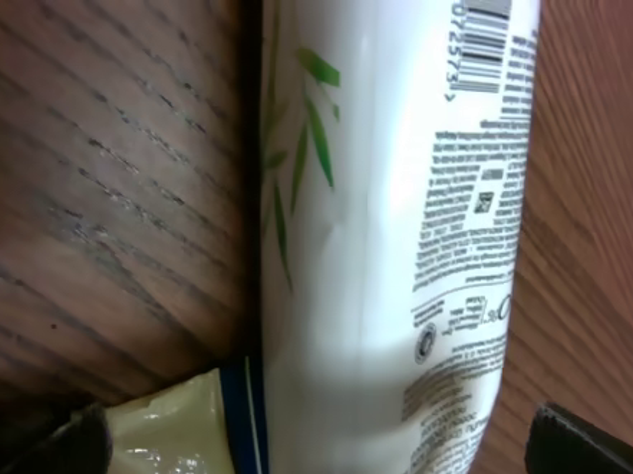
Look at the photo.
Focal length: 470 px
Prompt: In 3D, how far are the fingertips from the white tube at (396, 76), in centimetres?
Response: Around 6.8 centimetres

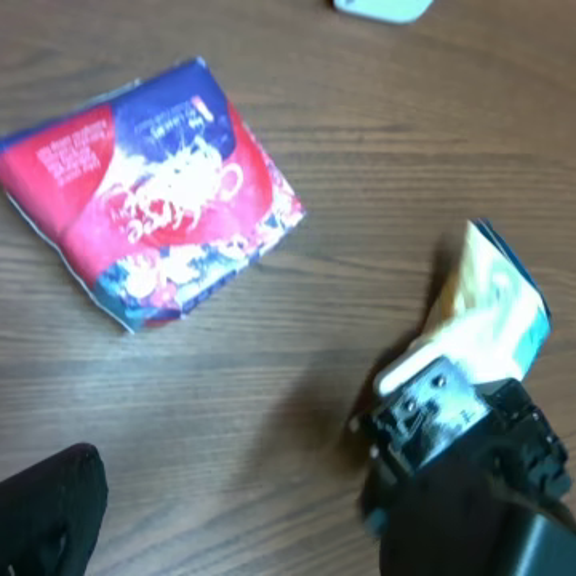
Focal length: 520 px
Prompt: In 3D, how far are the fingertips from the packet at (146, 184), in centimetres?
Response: Around 24.0 centimetres

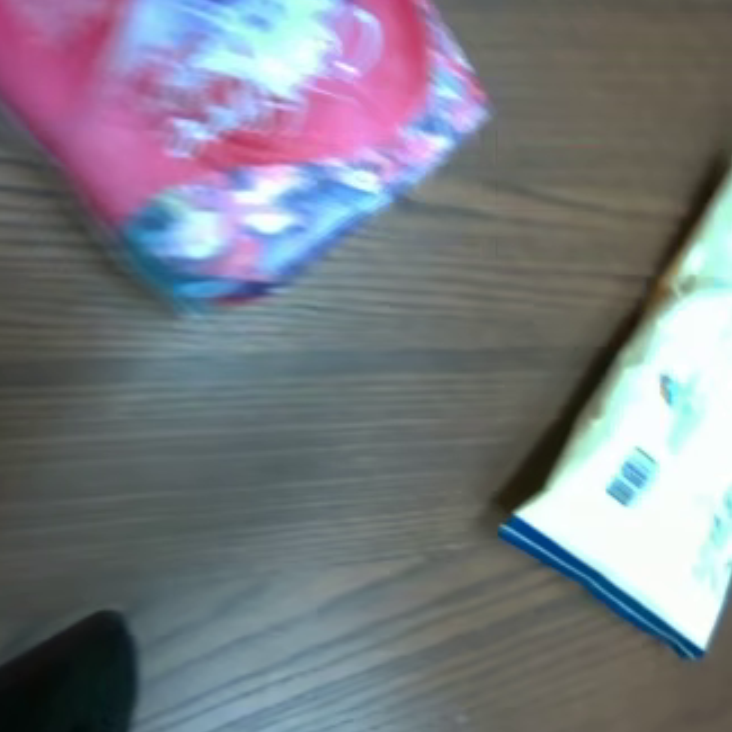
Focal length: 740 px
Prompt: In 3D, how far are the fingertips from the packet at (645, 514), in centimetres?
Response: Around 24.8 centimetres

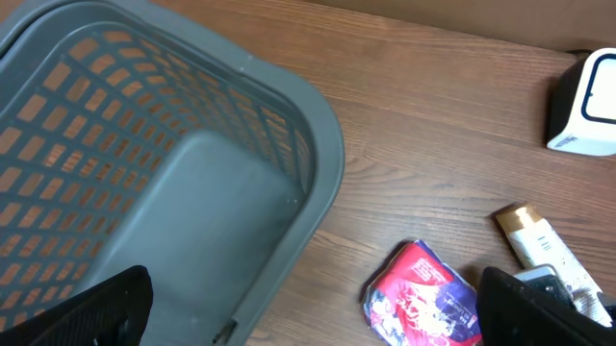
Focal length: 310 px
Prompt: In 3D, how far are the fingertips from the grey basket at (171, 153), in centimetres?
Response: Around 44.3 centimetres

